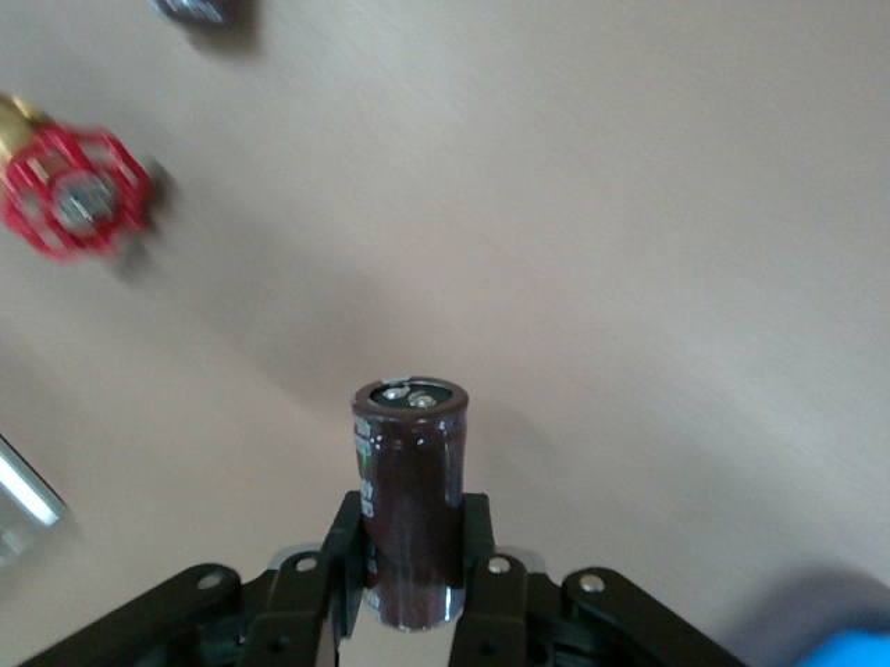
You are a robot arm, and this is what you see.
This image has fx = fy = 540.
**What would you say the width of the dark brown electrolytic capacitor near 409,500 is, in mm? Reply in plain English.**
The breadth of the dark brown electrolytic capacitor near 409,500 is about 26 millimetres.

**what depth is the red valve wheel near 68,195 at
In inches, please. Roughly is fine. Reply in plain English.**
Seen from the camera, the red valve wheel near 68,195 lies at a depth of 7 inches.

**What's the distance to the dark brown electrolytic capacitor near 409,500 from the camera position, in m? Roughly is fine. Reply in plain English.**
The distance between the lens and the dark brown electrolytic capacitor near 409,500 is 0.13 metres.

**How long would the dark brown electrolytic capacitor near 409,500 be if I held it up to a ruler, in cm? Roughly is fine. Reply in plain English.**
The physical length of the dark brown electrolytic capacitor near 409,500 comes to roughly 7 centimetres.

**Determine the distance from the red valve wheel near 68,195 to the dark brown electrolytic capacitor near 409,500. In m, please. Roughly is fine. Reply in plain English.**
The Euclidean distance from the red valve wheel near 68,195 to the dark brown electrolytic capacitor near 409,500 measures 0.16 metres.

